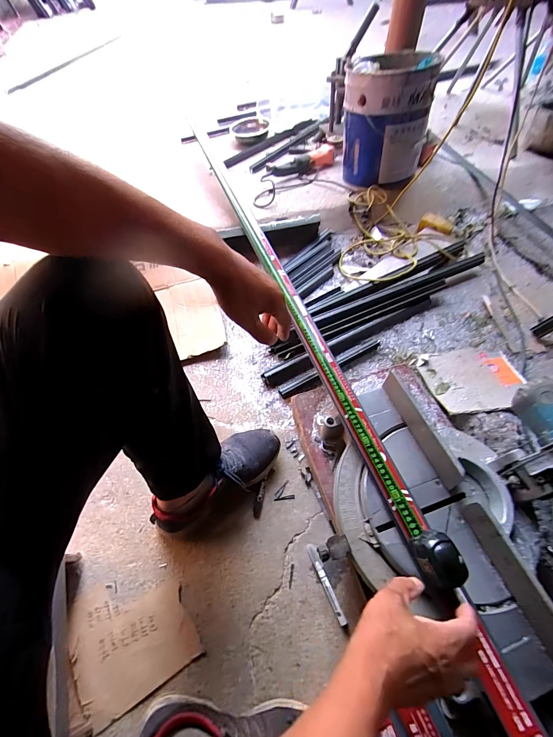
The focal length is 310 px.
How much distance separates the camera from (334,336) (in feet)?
2.755

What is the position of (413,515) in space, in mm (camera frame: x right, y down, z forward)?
(216, 231, 495)

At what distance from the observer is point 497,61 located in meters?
1.682

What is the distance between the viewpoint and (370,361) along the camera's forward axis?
2.674ft

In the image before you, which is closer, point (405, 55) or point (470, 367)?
point (470, 367)

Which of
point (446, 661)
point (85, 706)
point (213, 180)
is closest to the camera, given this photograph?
point (446, 661)

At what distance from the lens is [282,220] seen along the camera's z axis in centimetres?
101.0

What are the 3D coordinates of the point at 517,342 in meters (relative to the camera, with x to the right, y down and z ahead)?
(0.633, -0.068, 0.826)

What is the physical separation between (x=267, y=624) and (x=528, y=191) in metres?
1.527

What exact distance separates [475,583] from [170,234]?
633mm

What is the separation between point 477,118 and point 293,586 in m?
2.041

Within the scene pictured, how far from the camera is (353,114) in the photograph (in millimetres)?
1011

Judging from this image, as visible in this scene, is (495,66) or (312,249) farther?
(495,66)

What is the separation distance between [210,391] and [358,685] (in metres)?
0.610

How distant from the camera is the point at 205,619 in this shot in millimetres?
543

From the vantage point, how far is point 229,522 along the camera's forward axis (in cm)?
62.2

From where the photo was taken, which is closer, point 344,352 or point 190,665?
point 190,665

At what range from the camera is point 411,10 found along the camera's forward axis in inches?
43.78

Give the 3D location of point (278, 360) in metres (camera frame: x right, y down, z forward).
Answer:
(0.004, -0.021, 0.820)

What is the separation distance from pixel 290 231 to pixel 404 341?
1.641 feet

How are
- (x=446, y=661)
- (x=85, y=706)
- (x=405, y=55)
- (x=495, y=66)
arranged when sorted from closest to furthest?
(x=446, y=661)
(x=85, y=706)
(x=405, y=55)
(x=495, y=66)

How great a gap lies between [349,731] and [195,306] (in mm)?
868

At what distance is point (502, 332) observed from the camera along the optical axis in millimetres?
846
